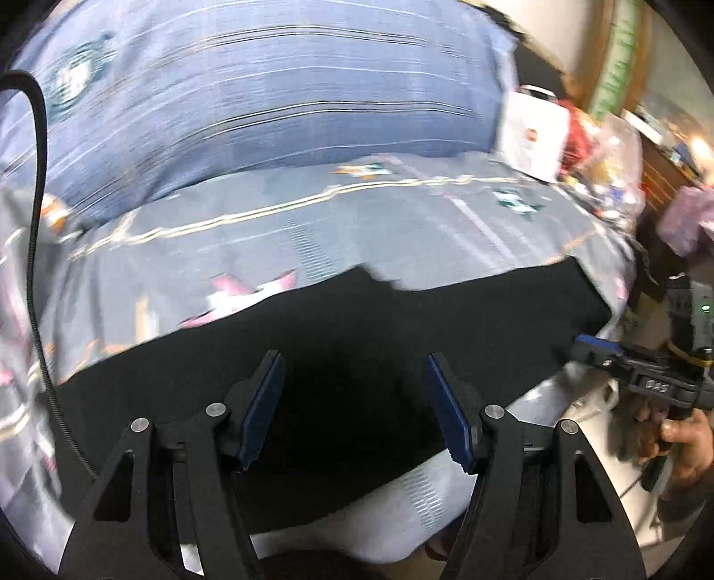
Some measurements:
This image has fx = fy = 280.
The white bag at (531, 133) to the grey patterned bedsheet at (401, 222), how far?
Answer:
20.6 inches
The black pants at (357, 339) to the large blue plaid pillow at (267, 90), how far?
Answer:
15.8 inches
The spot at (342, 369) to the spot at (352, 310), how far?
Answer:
1.7 inches
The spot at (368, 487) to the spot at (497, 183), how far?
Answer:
20.3 inches
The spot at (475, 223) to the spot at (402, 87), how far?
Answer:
13.0 inches
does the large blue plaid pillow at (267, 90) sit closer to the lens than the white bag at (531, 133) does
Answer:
Yes
